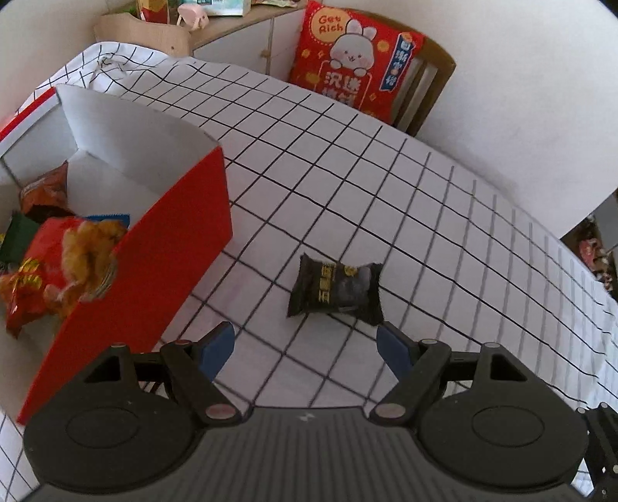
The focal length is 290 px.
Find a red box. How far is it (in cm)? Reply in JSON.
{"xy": [155, 247], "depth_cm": 15.2}
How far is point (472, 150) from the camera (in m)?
0.878
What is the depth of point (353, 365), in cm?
21.9
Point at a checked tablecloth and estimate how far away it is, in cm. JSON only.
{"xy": [425, 216], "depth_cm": 30.1}
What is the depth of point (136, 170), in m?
0.246
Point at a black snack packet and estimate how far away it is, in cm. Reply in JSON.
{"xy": [336, 289], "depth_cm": 21.7}
